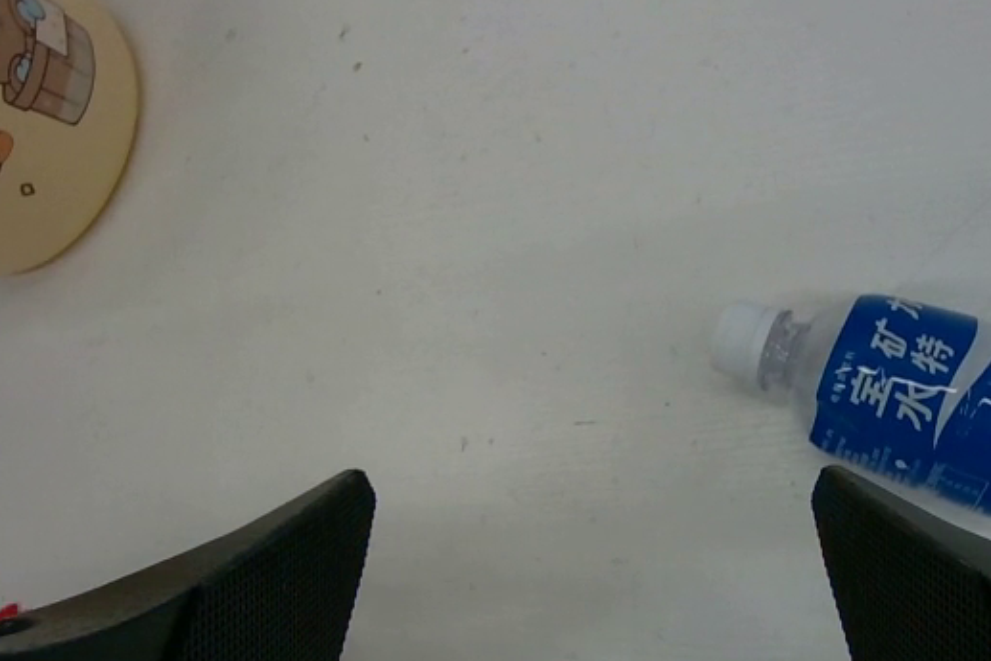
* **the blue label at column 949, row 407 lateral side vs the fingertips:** Right.
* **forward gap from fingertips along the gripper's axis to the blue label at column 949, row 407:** 0.06m.
